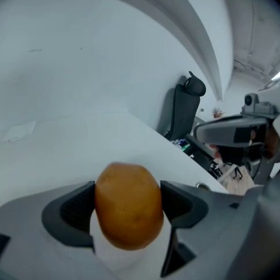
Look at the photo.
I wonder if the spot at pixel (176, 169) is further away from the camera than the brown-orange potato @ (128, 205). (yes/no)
Yes
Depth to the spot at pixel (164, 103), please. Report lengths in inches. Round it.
27 in
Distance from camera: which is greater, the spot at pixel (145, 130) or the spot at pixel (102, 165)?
The spot at pixel (145, 130)
